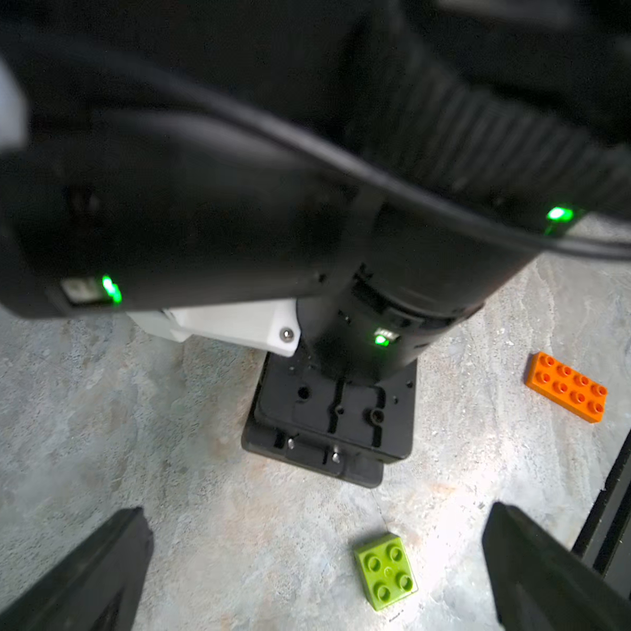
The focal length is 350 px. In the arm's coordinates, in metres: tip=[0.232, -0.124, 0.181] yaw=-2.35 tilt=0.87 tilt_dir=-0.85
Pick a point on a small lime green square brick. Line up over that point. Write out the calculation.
Small lime green square brick: at (389, 581)
Spot straight below the gripper: (293, 496)
Gap right in the image: about 0.065 m
Gap up in the image: about -0.049 m
Image right, in the arm's axes = (cos(yaw), sin(yaw)) = (cos(-2.35), sin(-2.35)) = (-0.703, -0.711)
Image up, in the arm's axes = (-sin(yaw), cos(yaw)) = (0.711, -0.703)
Move = gap right * image right + gap up * image up = 0.065 * (-0.703, -0.711) + (-0.049) * (0.711, -0.703) = (-0.081, -0.012) m
New position = tip + move = (0.232, -0.124) + (-0.081, -0.012) = (0.151, -0.136) m
Length of the move = sqrt((-0.081)^2 + (-0.012)^2) = 0.082 m
Lined up already (within 0.02 m)? 0.082 >= 0.02, so no
